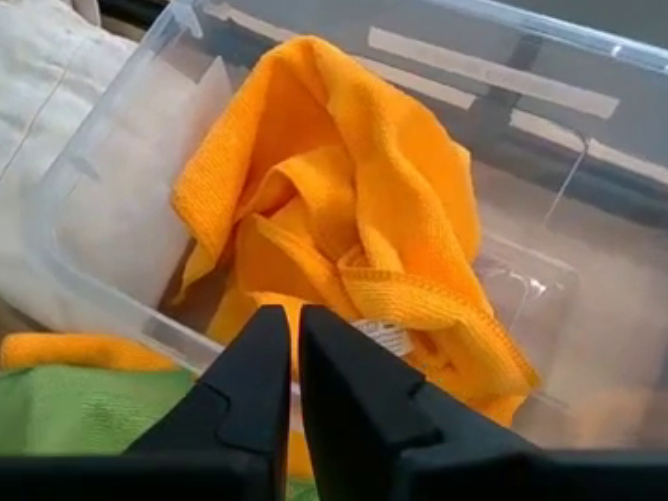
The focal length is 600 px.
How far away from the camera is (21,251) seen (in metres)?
0.344

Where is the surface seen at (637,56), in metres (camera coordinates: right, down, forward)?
(0.117, -0.077, 0.253)

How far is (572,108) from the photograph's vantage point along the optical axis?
279mm

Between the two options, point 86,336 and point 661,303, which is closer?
point 86,336

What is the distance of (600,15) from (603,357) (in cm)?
143.1

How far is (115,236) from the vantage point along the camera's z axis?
1.123 feet

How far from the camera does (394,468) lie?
0.201 feet

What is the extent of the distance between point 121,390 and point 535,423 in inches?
8.66

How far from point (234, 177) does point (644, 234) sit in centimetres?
24.7

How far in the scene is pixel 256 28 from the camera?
0.989 feet

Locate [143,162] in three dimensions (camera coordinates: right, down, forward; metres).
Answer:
(-0.091, -0.042, 0.276)

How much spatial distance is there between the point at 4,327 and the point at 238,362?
34.6cm

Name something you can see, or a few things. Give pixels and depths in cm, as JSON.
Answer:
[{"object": "orange cloth", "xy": [351, 208], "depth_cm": 28.4}]

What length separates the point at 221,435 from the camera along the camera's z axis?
0.061 metres

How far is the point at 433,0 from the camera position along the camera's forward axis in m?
0.267

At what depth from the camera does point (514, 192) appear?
0.393m

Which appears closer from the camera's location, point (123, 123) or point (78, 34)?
point (123, 123)

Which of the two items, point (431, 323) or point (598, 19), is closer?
point (431, 323)
